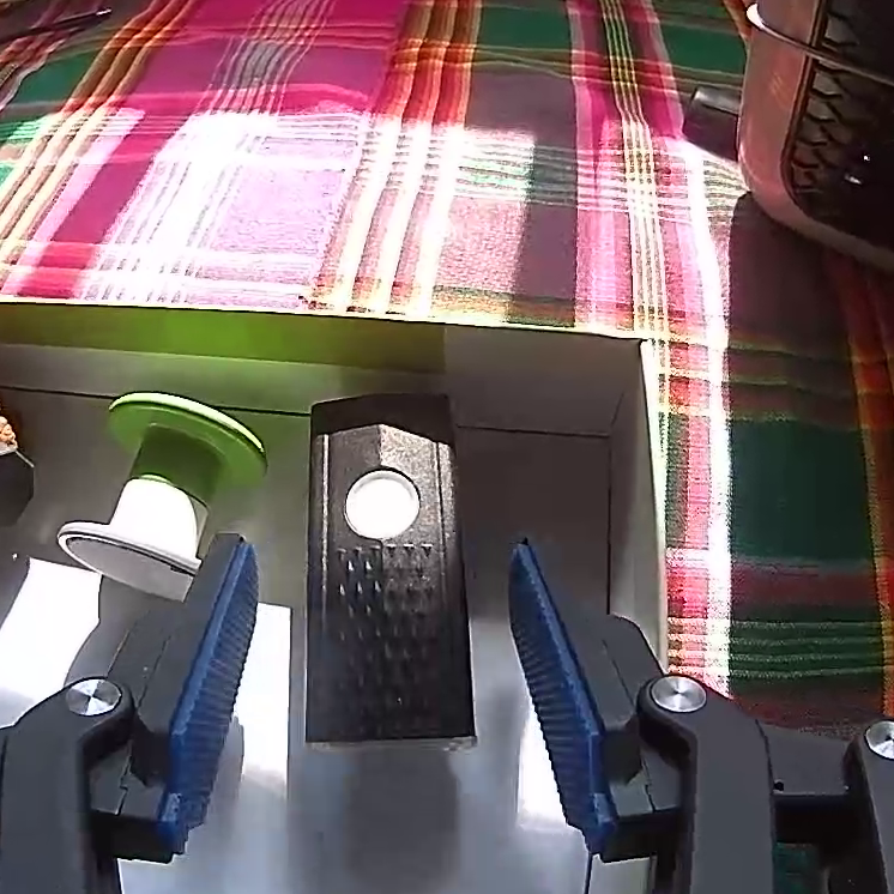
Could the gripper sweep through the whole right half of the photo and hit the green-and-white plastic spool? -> No
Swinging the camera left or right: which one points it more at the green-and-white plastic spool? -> Left
